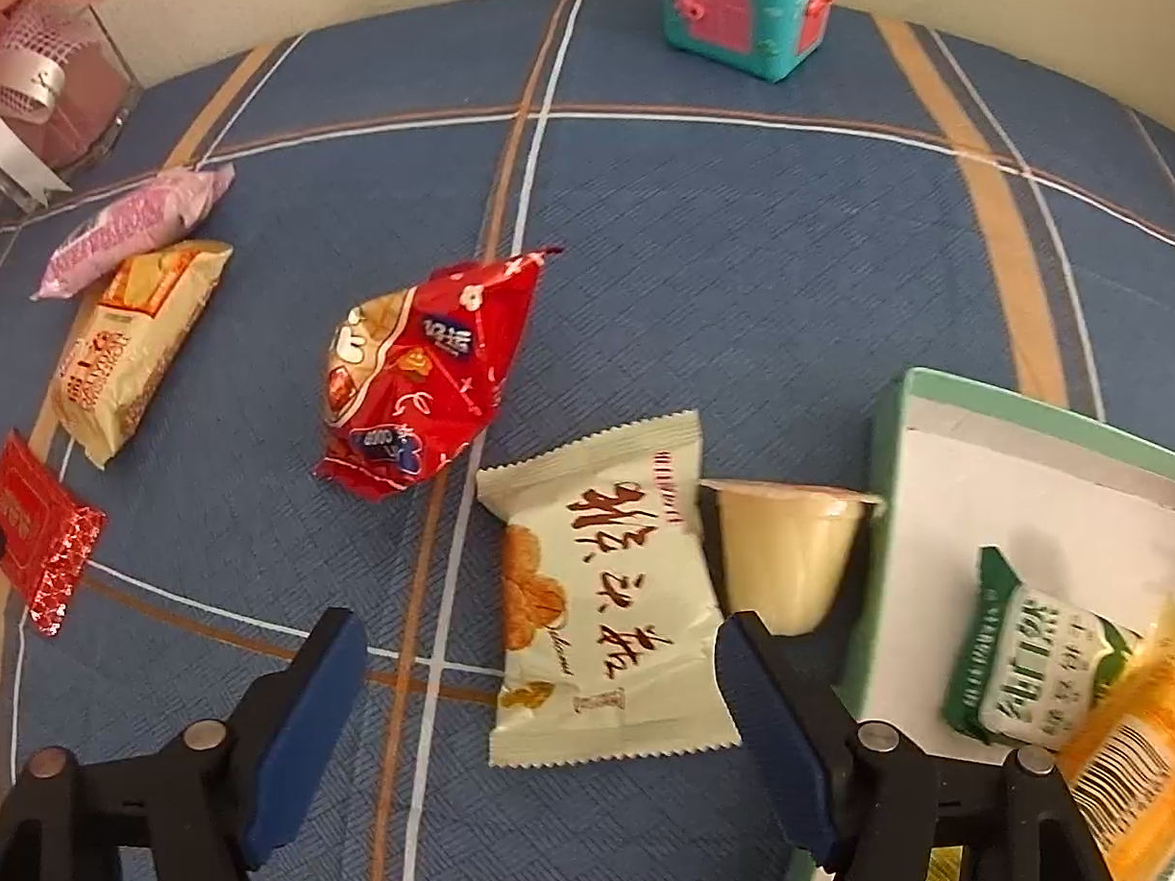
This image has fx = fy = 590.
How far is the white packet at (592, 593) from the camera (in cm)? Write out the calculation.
Actual span ≈ 5.2 cm
Endpoints: (503, 604), (710, 579)
Apparent span = sqrt((710 - 503)^2 + (604 - 579)^2) = 209 px
Distance from the camera = focal length * actual span / apparent span = 590 * 5.2 / 209 = 14.7 cm
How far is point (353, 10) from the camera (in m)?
0.335
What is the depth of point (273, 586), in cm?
17.3
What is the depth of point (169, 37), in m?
0.337
